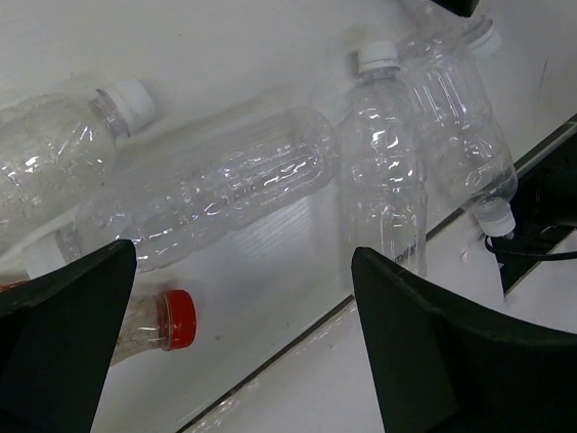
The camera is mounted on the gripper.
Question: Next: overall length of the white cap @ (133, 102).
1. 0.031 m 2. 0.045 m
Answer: 1

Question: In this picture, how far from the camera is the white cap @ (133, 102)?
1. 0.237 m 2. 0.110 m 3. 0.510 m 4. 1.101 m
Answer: 1

